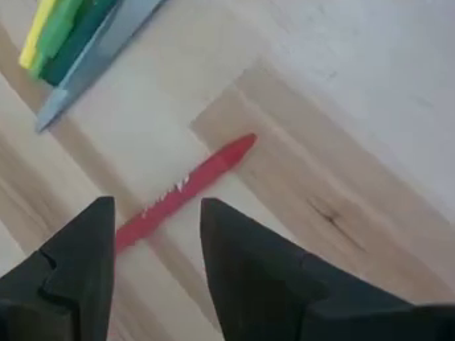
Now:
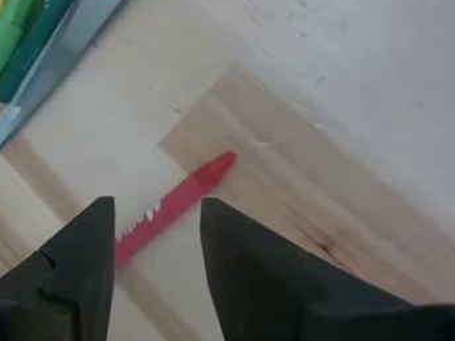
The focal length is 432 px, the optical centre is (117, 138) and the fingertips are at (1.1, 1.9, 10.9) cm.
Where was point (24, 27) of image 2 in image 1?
[75, 20]
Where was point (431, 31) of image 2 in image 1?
[433, 36]
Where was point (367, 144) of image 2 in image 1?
[371, 132]
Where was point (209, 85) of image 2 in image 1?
[235, 76]
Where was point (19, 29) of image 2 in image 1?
[70, 22]
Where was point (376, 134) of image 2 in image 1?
[380, 124]
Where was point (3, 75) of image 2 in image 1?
[54, 62]
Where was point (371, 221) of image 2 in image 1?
[372, 198]
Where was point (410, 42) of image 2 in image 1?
[414, 46]
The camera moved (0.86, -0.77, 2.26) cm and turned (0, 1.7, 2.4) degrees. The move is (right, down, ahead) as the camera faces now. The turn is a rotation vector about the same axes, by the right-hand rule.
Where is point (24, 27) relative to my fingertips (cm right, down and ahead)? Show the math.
In image 1: (75, 20)
Lens distortion: small
Corrected for the turn = (75, 20) rotated by (0, -1.7, -2.4) degrees = (57, 22)
Shift in x = 57 - 24 = 33 px
Pixels from centre = 57 - 117 = -60 px
Depth = (focal length · move right - pixels from centre · move ahead) / shift = (432 · 0.86 - (-60) · 2.26) / 33 = (371.52 - (-135.6)) / 33 = 507.12 / 33 = 15.4 cm
Right of the camera = (x - centre x) · depth / focal length = (24 - 117) · 15.4 / 432 = -3.3 cm
Down from the camera = (y - centre y) · depth / focal length = (27 - 138) · 15.4 / 432 = -4.0 cm
From the fingertips = (right, down, depth) - fingertips = (-3.3, -4.0, 15.4) - (1.1, 1.9, 10.9) = (-4.4, -5.9, 4.5) cm
Is that point where the fingertips would close? no
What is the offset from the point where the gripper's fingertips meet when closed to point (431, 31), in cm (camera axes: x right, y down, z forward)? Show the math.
In image 1: (433, 36)
Lens distortion: small
Corrected for the turn = (433, 36) rotated by (0, -1.7, -2.4) degrees = (409, 26)
Shift in x = 409 - 431 = -22 px
Pixels from centre = 409 - 117 = 292 px
Depth = (focal length · move right - pixels from centre · move ahead) / shift = (432 · 0.86 - 292 · 2.26) / (-22) = (371.52 - 659.92) / (-22) = -288.4 / (-22) = 13.1 cm
Right of the camera ≈ 9.7 cm
Down from the camera ≈ -3.3 cm
From the fingertips = (right, down, depth) - fingertips = (9.7, -3.3, 13.1) - (1.1, 1.9, 10.9) = (8.6, -5.2, 2.2) cm
Is that point where the fingertips would close? no
